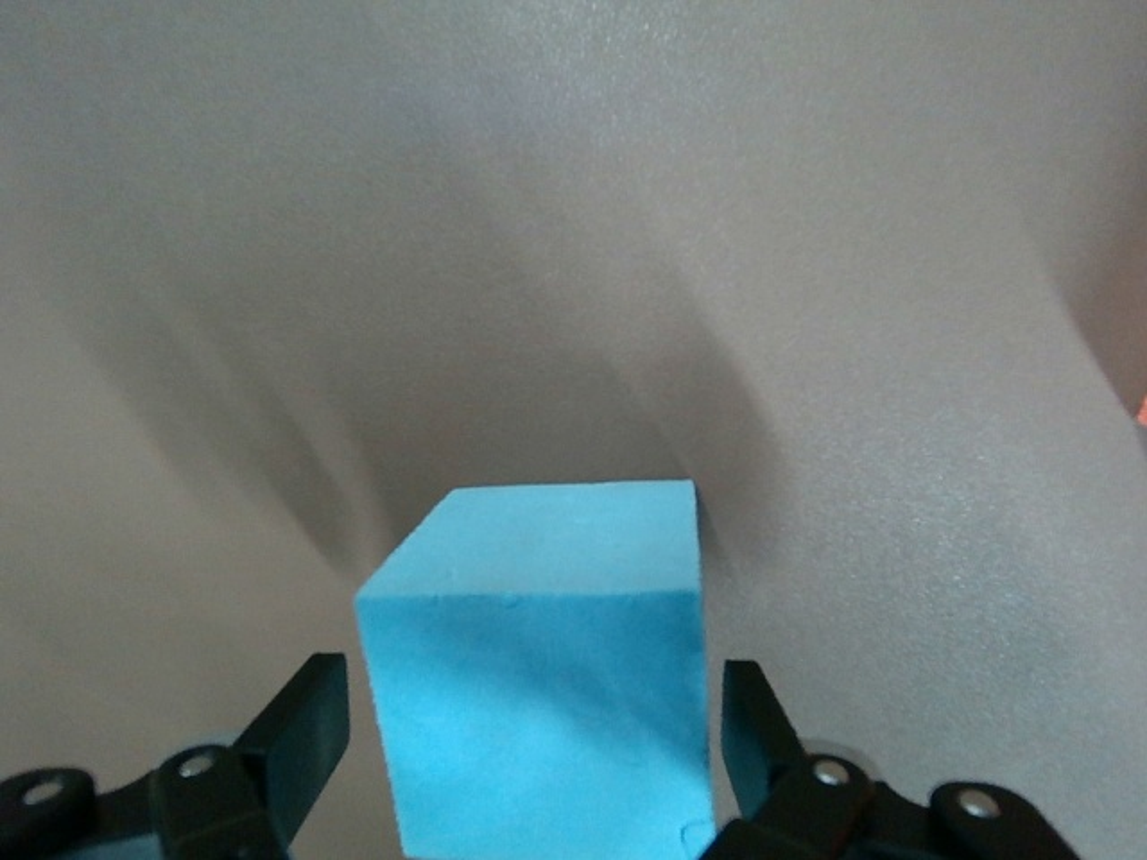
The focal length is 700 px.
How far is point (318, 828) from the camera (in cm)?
21.5
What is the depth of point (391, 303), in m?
0.167
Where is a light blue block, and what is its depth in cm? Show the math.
Position in the image: (531, 622)
Edges: (372, 684), (703, 667)
Apparent size = √((703 − 372)² + (684 − 667)²) = 331 px
Real size ≈ 5.9 cm
Distance from the camera = focal length × real size ÷ apparent size = 700 × 5.9 ÷ 331 = 12.5 cm
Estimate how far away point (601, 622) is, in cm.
11.6
